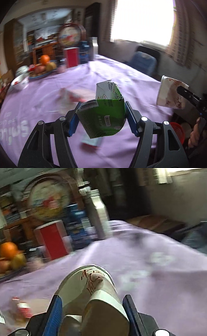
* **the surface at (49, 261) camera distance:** 709 mm
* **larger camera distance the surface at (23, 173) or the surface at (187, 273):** the surface at (23, 173)
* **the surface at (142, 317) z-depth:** 92 mm
